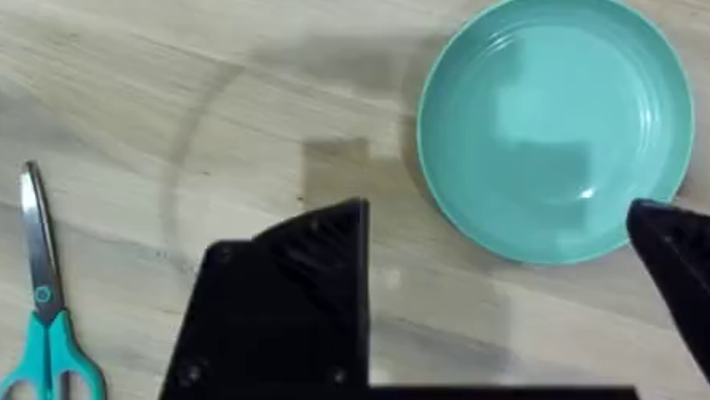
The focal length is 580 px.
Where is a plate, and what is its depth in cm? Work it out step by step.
Location: (557, 112)
Edge pixels: (417, 126), (693, 126)
Size in pixels = 693 − 417 = 276 px
Real size ≈ 17.8 cm
Distance from the camera = focal length × real size ÷ size in pixels = 580 × 17.8 ÷ 276 = 37.4 cm
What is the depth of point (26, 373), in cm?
41.1
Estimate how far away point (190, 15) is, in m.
0.39
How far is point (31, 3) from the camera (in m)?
0.40
